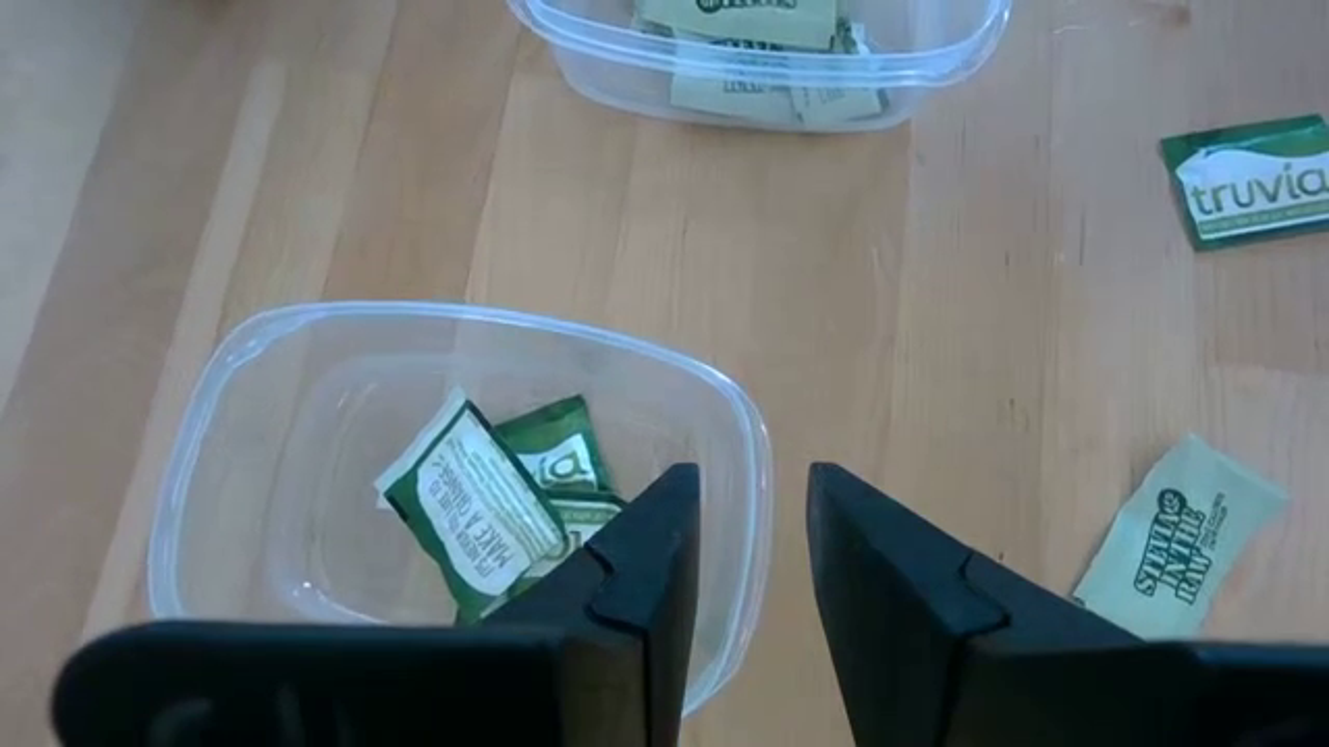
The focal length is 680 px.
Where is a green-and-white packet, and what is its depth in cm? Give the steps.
Pixel: (1201, 505)
Endpoints: (1124, 508), (1224, 575)
Apparent size = √((1224 − 1124)² + (575 − 508)²) = 120 px
Real size ≈ 3.4 cm
Depth = focal length × real size / apparent size = 680 × 3.4 / 120 = 19.3 cm
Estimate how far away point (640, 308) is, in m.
0.217
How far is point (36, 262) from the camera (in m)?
0.224
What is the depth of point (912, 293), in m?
0.217
